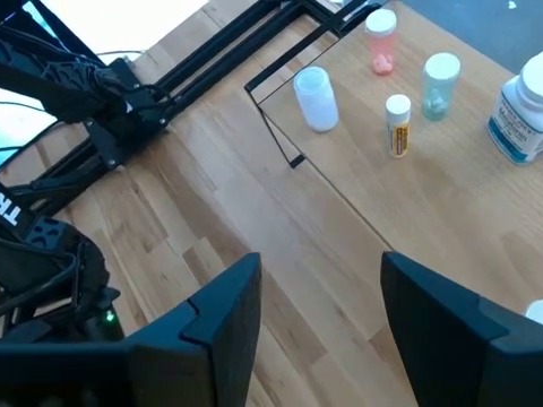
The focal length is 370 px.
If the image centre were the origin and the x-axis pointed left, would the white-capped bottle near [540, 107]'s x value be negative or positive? Negative.
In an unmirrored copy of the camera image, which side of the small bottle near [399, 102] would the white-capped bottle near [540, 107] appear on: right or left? Right.
